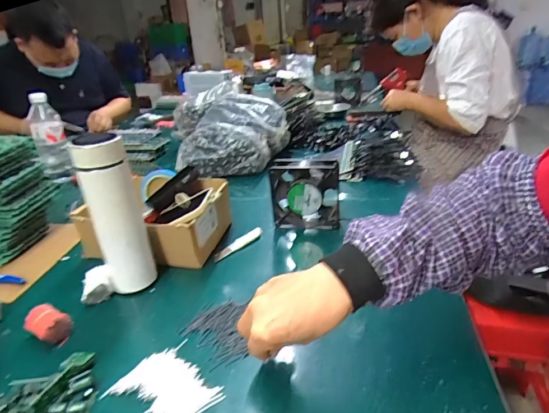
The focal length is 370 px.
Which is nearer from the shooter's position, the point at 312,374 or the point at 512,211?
the point at 512,211

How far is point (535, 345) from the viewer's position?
2.308 ft

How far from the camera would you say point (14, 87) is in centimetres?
140.4

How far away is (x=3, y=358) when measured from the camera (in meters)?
0.45

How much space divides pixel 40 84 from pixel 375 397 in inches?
62.92

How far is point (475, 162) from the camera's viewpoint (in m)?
1.13

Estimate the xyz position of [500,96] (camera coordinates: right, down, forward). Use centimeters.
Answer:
(62.9, -30.6, 101.8)

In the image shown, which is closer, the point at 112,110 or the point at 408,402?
the point at 408,402

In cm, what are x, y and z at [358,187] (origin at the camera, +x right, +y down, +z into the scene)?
(18.5, -4.3, 80.5)

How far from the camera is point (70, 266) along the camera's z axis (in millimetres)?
615

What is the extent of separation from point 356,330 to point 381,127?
923mm

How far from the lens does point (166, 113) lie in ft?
5.17

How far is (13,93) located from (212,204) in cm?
131.3

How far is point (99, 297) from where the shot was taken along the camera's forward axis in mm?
514

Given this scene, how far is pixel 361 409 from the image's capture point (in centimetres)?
35.3

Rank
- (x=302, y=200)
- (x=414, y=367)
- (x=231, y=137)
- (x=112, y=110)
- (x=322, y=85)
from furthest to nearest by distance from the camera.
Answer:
(x=322, y=85), (x=112, y=110), (x=231, y=137), (x=302, y=200), (x=414, y=367)

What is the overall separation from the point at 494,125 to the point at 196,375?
108.5cm

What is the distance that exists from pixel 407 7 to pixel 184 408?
43.43 inches

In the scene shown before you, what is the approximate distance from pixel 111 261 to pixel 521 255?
51.0cm

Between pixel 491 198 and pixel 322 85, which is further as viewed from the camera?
pixel 322 85

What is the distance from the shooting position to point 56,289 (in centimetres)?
55.5

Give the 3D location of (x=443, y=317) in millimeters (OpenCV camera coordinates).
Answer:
(193, 127, 417)

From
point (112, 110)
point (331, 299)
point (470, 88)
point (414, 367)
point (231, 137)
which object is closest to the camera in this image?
point (331, 299)
